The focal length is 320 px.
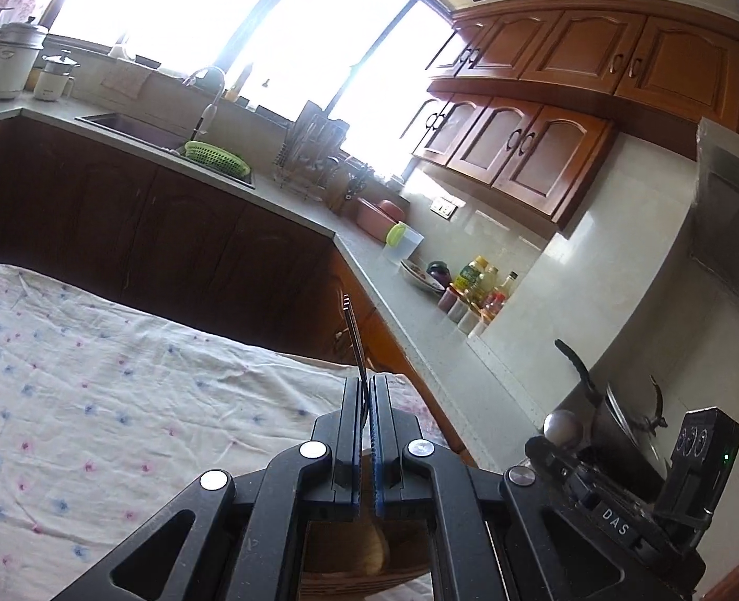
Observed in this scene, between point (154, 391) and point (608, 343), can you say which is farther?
point (608, 343)

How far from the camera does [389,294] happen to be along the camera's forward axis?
101.8 centimetres

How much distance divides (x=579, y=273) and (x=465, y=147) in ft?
2.622

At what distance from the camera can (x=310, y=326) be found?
4.021 feet

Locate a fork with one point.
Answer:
(355, 336)

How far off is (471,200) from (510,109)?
0.504 metres

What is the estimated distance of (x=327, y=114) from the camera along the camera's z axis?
57.45 inches

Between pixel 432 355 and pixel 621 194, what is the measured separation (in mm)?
735

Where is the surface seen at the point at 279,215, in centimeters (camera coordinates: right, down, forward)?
(-33.9, -32.0, 115.7)

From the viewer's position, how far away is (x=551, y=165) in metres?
0.898

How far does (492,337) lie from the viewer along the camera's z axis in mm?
985

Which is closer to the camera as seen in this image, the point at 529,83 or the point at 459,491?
the point at 459,491

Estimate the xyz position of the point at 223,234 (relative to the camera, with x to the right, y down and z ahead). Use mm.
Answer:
(-545, -249, 1103)

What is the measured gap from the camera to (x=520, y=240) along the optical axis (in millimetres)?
1250

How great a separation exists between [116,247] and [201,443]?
105.7cm

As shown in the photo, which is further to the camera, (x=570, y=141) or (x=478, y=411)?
(x=570, y=141)

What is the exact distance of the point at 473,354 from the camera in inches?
39.10

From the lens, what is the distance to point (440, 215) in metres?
1.636
